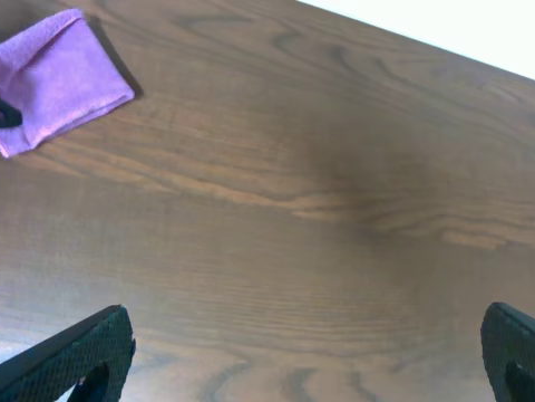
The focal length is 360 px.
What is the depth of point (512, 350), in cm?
8.0
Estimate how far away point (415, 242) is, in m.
0.51
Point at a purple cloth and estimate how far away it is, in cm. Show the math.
Pixel: (48, 70)
Endpoints: (18, 35), (64, 130)
Span in pixels = √((64 − 18)² + (130 − 35)²) = 106 px
Real span ≈ 11.6 cm
Depth = focal length × real span / span in pixels = 360 × 11.6 / 106 = 39.4 cm
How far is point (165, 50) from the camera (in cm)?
48.1
